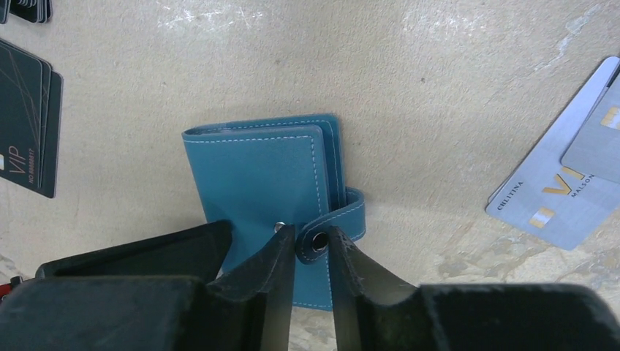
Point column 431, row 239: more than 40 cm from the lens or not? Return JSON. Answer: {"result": false}
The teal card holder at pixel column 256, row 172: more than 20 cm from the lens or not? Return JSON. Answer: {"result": false}
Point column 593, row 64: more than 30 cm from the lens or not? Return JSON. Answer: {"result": false}
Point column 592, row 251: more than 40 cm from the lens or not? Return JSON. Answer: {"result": false}
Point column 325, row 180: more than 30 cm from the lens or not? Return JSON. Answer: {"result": false}
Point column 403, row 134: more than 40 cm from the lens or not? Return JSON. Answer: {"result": false}
